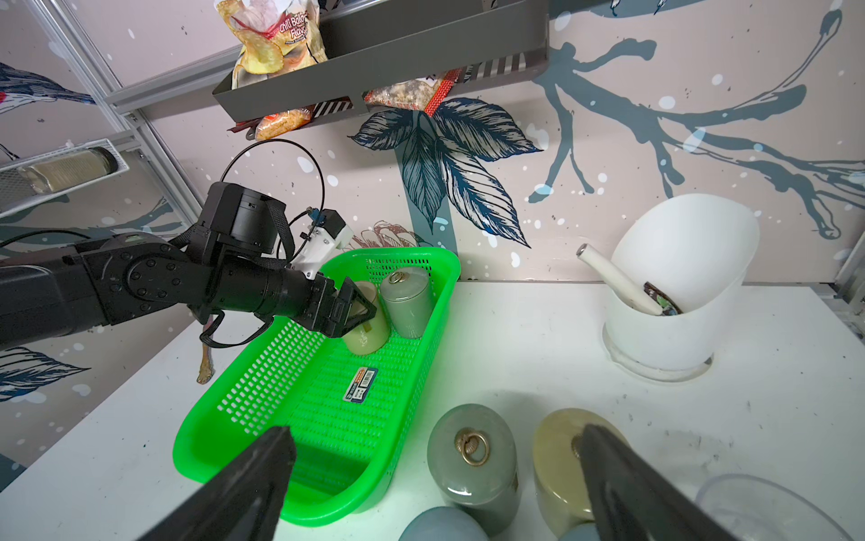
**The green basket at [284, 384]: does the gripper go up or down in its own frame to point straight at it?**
Move the gripper down.

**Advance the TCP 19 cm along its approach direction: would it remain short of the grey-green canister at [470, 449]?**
Nope

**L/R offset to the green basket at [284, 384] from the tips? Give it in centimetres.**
Looks like 22.6 cm to the left.

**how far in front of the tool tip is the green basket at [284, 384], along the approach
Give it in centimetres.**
Around 26.7 cm to go.

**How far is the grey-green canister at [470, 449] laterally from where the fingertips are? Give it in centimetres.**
Just about 3.0 cm to the right.

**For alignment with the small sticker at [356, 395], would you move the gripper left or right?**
Left for the small sticker at [356, 395].

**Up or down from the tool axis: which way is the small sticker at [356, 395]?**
It's down in the gripper's frame.

